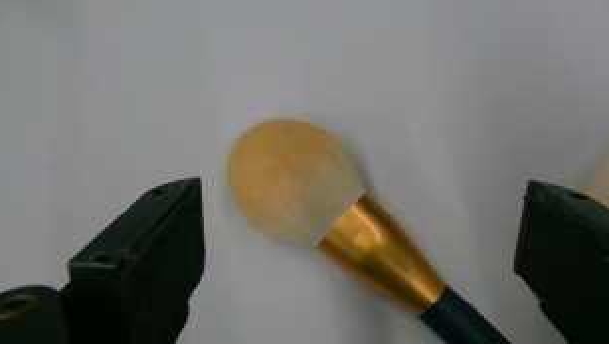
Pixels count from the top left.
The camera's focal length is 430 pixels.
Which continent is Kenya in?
Kenya is in Africa.

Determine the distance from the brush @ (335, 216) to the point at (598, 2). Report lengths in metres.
0.173 m.

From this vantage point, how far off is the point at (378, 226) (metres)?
0.165 m.

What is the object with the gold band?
A makeup brush

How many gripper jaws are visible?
Two

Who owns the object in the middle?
I can't tell who owns it from the photo.

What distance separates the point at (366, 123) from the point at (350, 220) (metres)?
0.053 m.

